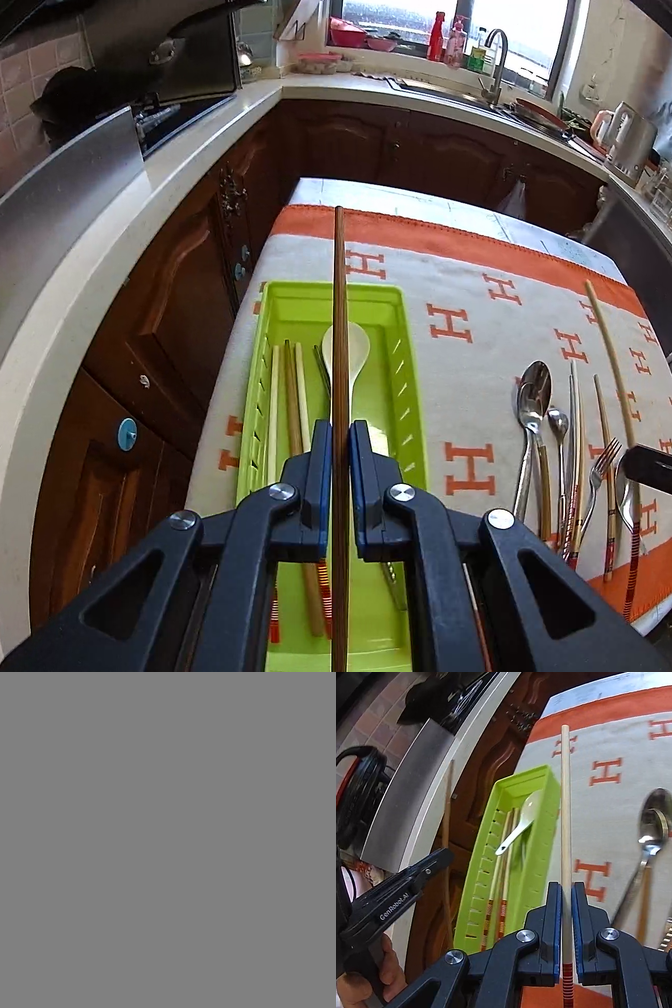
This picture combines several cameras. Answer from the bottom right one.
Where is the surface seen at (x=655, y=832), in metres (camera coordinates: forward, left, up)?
(0.194, -0.149, 0.007)

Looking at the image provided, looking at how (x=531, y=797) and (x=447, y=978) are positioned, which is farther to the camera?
(x=531, y=797)

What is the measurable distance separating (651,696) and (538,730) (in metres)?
0.25

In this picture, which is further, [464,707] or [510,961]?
[464,707]

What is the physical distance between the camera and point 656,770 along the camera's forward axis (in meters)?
0.23

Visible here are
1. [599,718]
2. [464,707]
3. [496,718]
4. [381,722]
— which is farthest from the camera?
[381,722]

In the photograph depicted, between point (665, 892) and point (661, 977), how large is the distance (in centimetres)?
15.6

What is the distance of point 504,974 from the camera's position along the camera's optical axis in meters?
0.06

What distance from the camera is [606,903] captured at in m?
0.22

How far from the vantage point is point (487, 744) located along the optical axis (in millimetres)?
556

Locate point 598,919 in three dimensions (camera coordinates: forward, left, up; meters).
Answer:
(0.086, -0.038, -0.034)

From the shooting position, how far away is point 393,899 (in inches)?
6.53

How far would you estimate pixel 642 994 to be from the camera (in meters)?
0.05

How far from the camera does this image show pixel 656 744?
236 millimetres

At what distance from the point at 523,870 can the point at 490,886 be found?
11.6 centimetres

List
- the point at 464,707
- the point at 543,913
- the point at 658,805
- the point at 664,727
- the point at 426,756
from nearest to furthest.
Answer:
the point at 543,913, the point at 658,805, the point at 664,727, the point at 426,756, the point at 464,707

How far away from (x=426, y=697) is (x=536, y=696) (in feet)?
1.21

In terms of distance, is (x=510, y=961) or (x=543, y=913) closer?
(x=510, y=961)

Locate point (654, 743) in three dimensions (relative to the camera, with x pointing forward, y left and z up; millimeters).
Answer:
(238, -194, 131)

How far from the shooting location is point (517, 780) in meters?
0.36

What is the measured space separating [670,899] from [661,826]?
0.07 m

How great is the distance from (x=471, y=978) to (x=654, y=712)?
1.252 ft

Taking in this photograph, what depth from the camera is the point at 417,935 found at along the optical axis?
440 mm
